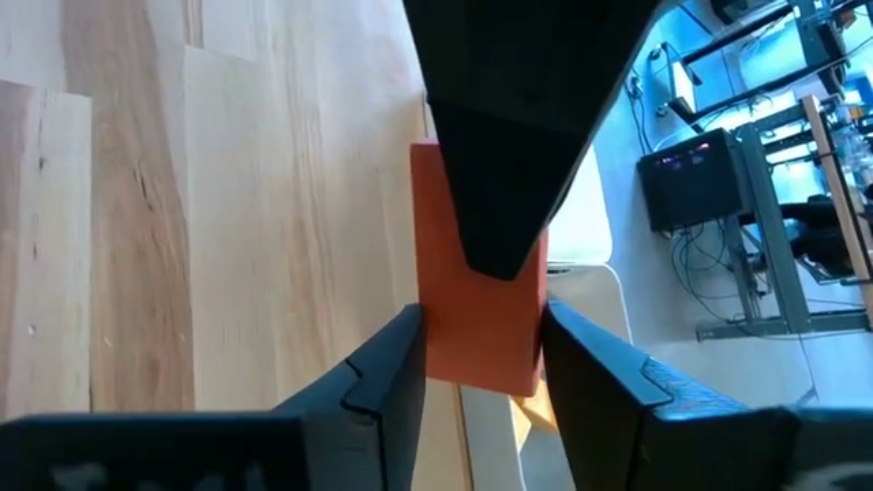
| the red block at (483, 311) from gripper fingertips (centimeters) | 1.1 |
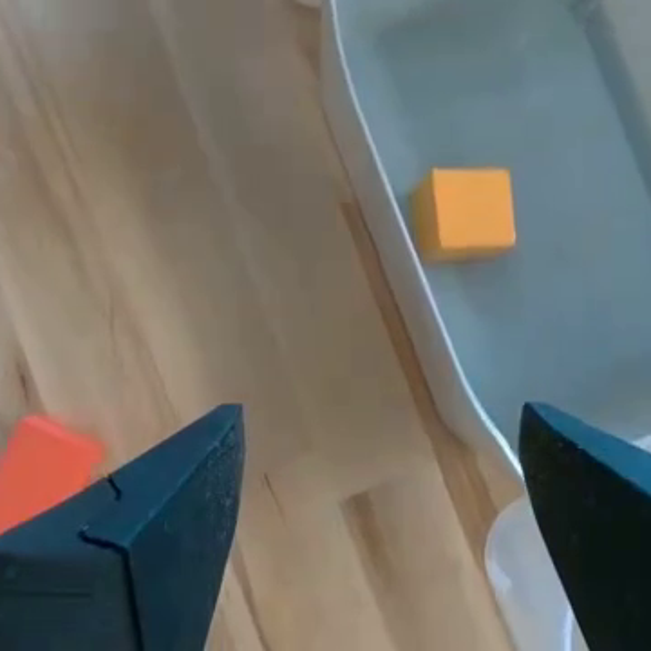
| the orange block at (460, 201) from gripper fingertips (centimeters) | 13.3 |
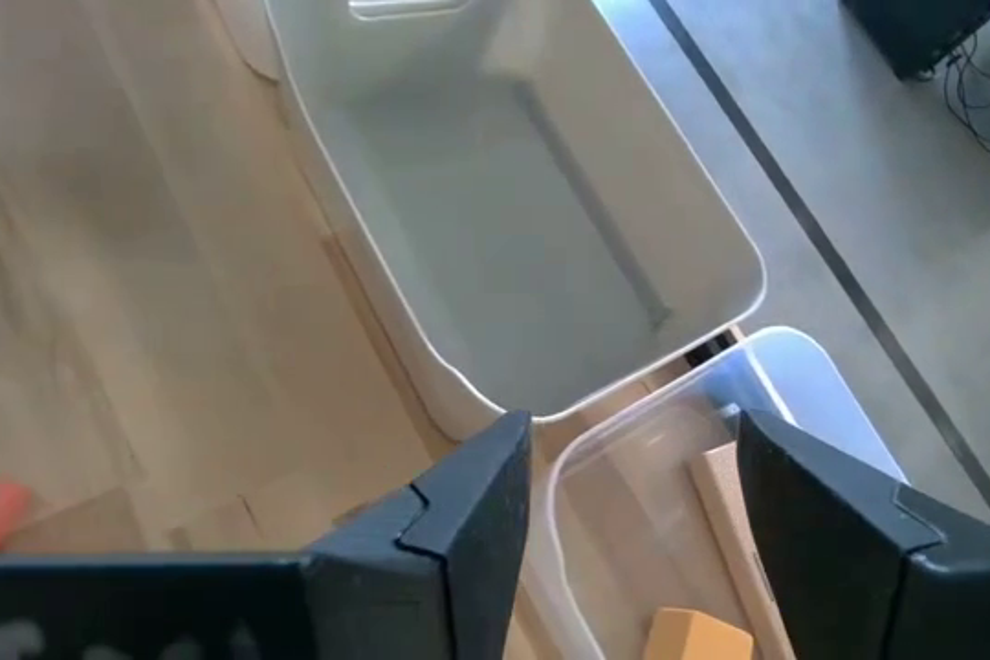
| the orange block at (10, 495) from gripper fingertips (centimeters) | 20.3 |
